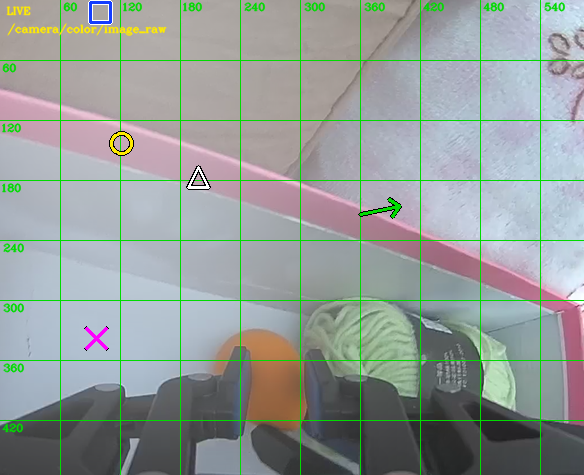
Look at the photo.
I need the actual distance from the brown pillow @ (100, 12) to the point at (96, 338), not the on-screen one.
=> 13.7 cm.
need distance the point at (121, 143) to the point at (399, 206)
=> 11.1 cm.
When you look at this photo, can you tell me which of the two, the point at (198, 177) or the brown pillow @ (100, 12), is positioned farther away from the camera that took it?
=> The point at (198, 177).
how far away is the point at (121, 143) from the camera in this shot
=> 9.6 cm.
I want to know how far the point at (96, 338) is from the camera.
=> 16.8 cm.
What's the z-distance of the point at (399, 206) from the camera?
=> 16.7 cm.
